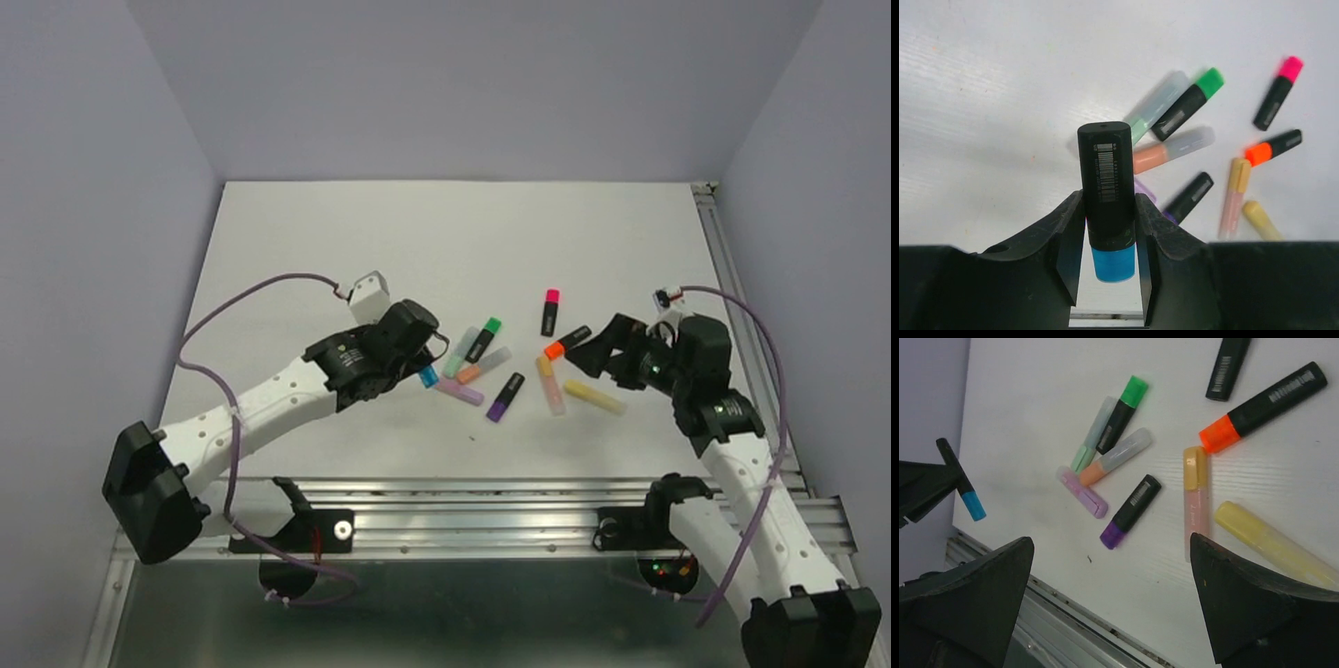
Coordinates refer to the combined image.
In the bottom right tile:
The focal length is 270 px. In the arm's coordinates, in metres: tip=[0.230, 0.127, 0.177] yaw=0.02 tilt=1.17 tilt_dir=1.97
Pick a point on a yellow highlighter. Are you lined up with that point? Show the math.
Yellow highlighter: pixel (1270, 544)
Going straight down, the gripper lands at: (1220, 541)
Offset right in the picture ≈ 0.048 m
Offset up in the picture ≈ -0.004 m
Picture right, in the arm's axes = (cos(yaw), sin(yaw)) = (cos(0.02), sin(0.02)) = (1.000, 0.020)
Picture up, in the arm's axes = (-sin(yaw), cos(yaw)) = (-0.020, 1.000)
Move = offset right × picture right + offset up × picture up = 0.048 × (1.000, 0.020) + (-0.004) × (-0.020, 1.000) = (0.048, -0.003) m
Target = tip + move = (0.230, 0.127) + (0.048, -0.003) = (0.278, 0.124) m
Distance to move = √(0.048² + (-0.003)²) = 0.048 m
Lined up (within 0.02 m)? 0.048 ≥ 0.02, so no
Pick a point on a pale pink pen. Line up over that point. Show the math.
Pale pink pen: pixel (1195, 524)
Going straight down, the gripper lands at: (1220, 541)
Offset right in the picture ≈ -0.020 m
Offset up in the picture ≈ 0.017 m
Picture right, in the arm's axes = (cos(yaw), sin(yaw)) = (cos(0.02), sin(0.02)) = (1.000, 0.020)
Picture up, in the arm's axes = (-sin(yaw), cos(yaw)) = (-0.020, 1.000)
Move = offset right × picture right + offset up × picture up = -0.020 × (1.000, 0.020) + 0.017 × (-0.020, 1.000) = (-0.020, 0.017) m
Target = tip + move = (0.230, 0.127) + (-0.020, 0.017) = (0.210, 0.144) m
Distance to move = √((-0.020)² + 0.017²) = 0.026 m
Lined up to begin with (within 0.02 m)? 0.026 ≥ 0.02, so no
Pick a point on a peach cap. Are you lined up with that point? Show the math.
Peach cap: pixel (1195, 467)
Going straight down, the gripper lands at: (1220, 541)
Offset right in the picture ≈ -0.012 m
Offset up in the picture ≈ 0.072 m
Picture right, in the arm's axes = (cos(yaw), sin(yaw)) = (cos(0.02), sin(0.02)) = (1.000, 0.020)
Picture up, in the arm's axes = (-sin(yaw), cos(yaw)) = (-0.020, 1.000)
Move = offset right × picture right + offset up × picture up = -0.012 × (1.000, 0.020) + 0.072 × (-0.020, 1.000) = (-0.013, 0.072) m
Target = tip + move = (0.230, 0.127) + (-0.013, 0.072) = (0.217, 0.199) m
Distance to move = √((-0.013)² + 0.072²) = 0.073 m
Lined up (within 0.02 m)? 0.073 ≥ 0.02, so no
